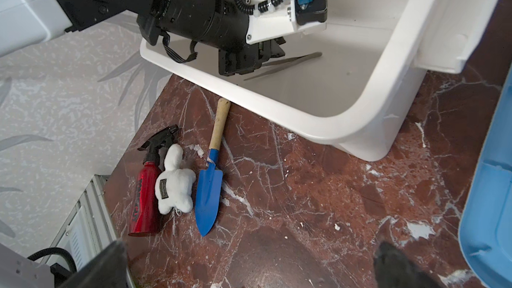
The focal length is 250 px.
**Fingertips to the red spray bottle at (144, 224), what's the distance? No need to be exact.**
0.38 m

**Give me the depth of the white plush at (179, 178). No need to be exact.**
0.41 m

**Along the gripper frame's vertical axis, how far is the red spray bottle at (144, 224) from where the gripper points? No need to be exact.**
0.26 m down

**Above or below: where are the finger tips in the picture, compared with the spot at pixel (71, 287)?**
above

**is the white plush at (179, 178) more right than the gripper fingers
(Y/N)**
N

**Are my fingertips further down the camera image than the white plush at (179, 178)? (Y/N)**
Y

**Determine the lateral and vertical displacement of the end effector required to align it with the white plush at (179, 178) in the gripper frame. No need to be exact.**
0.11 m left, 0.19 m down

